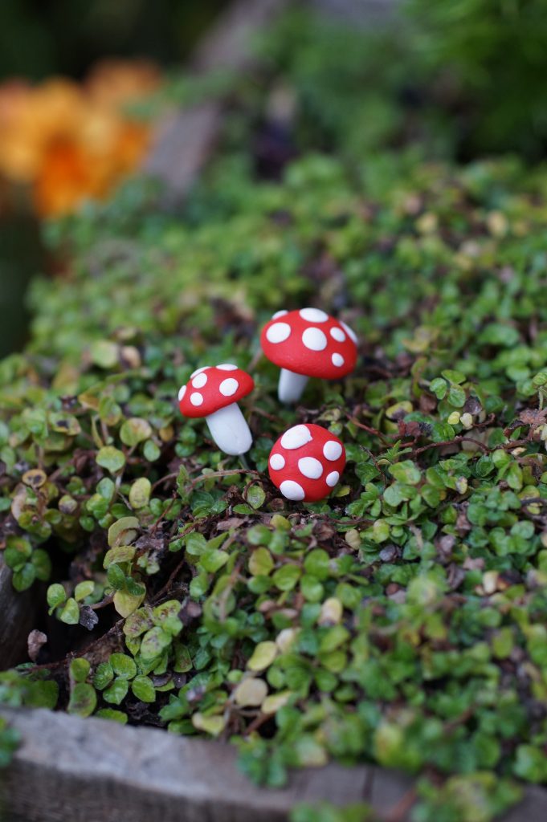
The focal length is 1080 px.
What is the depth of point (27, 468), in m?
0.24
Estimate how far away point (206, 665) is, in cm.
21.3
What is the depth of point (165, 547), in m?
0.22
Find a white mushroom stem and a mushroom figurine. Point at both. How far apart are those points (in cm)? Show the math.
White mushroom stem: at (230, 430), depth ~ 22.7 cm
Mushroom figurine: at (308, 348), depth ~ 22.4 cm
Difference across the image ~ 2.3 cm
Depth difference = 22.7 - 22.4 = 0.3 cm
Straight-line distance = sqrt(difference across the image**2 + depth difference**2) = sqrt(2.3**2 + 0.3**2) = 2.3 cm
